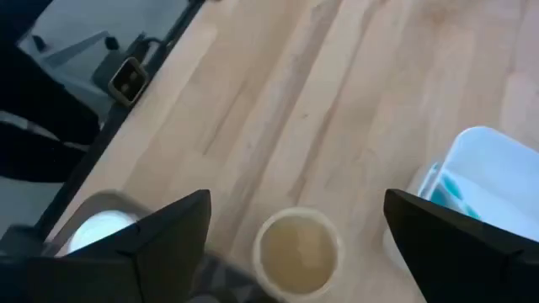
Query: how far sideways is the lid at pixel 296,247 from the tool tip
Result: Roughly 0.7 centimeters right for the lid at pixel 296,247.
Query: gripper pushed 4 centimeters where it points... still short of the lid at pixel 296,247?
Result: yes
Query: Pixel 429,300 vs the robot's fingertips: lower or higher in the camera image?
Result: In the camera image, pixel 429,300 appears lower than the robot's fingertips.
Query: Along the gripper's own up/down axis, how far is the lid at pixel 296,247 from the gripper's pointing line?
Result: The lid at pixel 296,247 is 6.9 centimeters down.
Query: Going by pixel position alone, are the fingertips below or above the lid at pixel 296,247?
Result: In the frame, the fingertips are above the lid at pixel 296,247.
